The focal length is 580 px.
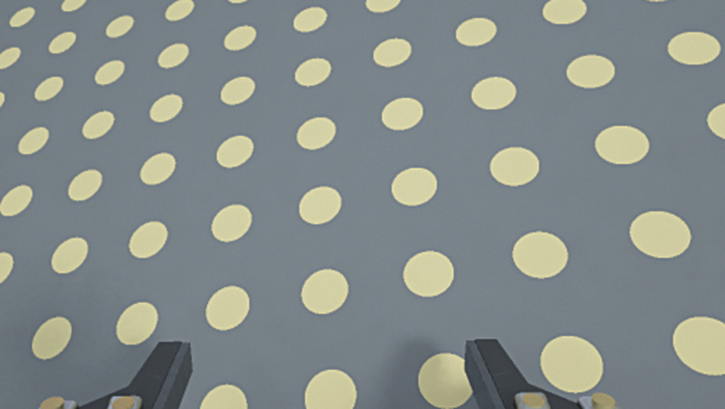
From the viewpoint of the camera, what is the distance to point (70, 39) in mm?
323

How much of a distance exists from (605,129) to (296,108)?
4.85 inches

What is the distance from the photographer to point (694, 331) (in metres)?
0.169

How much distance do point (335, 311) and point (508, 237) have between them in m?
0.064

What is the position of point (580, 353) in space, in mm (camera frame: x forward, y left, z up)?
(173, -63, -44)

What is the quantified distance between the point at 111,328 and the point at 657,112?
213mm

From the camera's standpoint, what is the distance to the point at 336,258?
0.682 feet

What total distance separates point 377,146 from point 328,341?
81 mm

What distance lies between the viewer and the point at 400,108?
0.239m

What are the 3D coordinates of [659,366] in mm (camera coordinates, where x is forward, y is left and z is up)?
(166, -83, -45)

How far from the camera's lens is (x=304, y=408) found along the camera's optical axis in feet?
0.594

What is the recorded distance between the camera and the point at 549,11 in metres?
0.250

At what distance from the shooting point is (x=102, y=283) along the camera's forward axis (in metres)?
0.225

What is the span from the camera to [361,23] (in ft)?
0.897

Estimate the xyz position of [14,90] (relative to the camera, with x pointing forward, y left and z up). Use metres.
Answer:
(0.310, 0.190, 0.062)

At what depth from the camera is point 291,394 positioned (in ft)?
0.605
